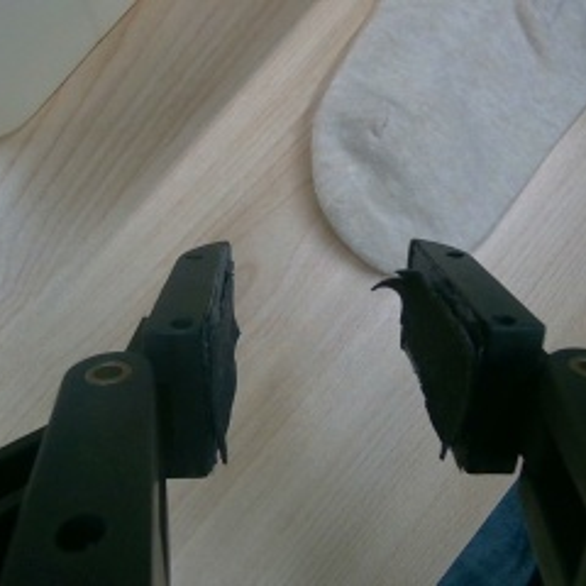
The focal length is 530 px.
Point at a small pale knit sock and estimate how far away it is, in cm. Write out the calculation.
Position in the image: (472, 76)
Edges: (359, 34), (542, 156)
Span in pixels = √((542 − 359)² + (156 − 34)²) = 220 px
Real span ≈ 8.0 cm
Depth = focal length × real span / span in pixels = 530 × 8.0 / 220 = 19.3 cm
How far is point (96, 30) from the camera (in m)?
0.162
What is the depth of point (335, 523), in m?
0.186
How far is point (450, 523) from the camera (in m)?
0.192
